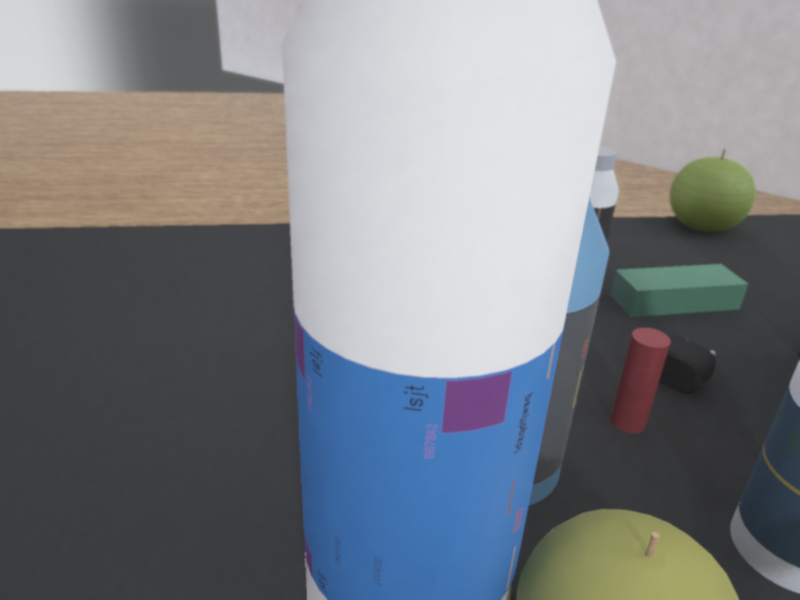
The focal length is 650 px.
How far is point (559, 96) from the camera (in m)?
0.145
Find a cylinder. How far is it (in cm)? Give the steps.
Pixel: (639, 379)
Edges: (625, 431), (653, 329)
Span in the image = √((653 - 625)² + (431 - 329)²) = 106 px
Physical span ≈ 6.6 cm
Depth = focal length · physical span / span in the image = 650 · 6.6 / 106 = 40.5 cm
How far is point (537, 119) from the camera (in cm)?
14.4
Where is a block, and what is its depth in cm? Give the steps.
Pixel: (677, 290)
Edges: (610, 294), (746, 286)
Span in the image = √((746 - 610)² + (294 - 286)²) = 136 px
Physical span ≈ 10.6 cm
Depth = focal length · physical span / span in the image = 650 · 10.6 / 136 = 50.7 cm
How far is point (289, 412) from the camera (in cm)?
39.7
